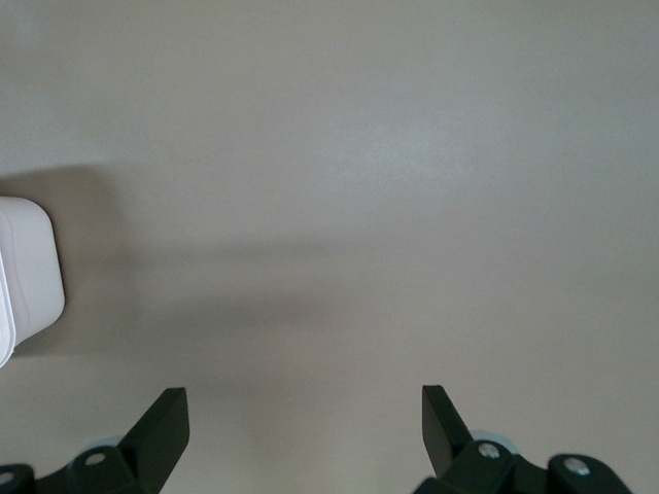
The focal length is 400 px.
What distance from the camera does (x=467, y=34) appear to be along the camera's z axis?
536 mm

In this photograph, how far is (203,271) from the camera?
23.41 inches

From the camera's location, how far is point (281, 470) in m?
0.64

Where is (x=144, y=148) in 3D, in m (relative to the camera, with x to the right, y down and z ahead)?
(-0.269, -0.144, 0.569)

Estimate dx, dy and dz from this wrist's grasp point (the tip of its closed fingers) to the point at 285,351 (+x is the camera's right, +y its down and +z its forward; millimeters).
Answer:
(-60, 98, 448)

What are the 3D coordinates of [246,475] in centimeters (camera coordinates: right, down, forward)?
(-14.0, 37.2, 64.6)

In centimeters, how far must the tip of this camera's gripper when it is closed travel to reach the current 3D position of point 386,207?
43.7

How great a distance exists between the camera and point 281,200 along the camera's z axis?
0.58 meters

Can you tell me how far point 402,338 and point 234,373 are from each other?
265mm

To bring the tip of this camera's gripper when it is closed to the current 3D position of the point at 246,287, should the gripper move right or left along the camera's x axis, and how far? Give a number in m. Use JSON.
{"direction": "left", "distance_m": 0.117}

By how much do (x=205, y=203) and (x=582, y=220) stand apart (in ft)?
1.79

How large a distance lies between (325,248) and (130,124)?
1.086 ft

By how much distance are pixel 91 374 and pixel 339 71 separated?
0.60m

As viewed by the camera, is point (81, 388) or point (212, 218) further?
point (81, 388)

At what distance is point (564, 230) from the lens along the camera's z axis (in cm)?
57.3

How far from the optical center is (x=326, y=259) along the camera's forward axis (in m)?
0.59

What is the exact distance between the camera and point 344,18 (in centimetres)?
53.6

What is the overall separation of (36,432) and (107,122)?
0.51 m

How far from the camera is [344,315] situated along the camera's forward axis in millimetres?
600

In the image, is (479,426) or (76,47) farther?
(479,426)

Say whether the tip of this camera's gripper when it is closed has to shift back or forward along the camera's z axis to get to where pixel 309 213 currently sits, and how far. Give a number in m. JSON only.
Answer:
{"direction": "forward", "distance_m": 0.415}

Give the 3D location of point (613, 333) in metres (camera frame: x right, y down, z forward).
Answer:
(0.424, 0.129, 0.595)

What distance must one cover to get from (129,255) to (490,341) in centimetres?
55.9

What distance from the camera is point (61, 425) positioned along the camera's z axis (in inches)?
25.15
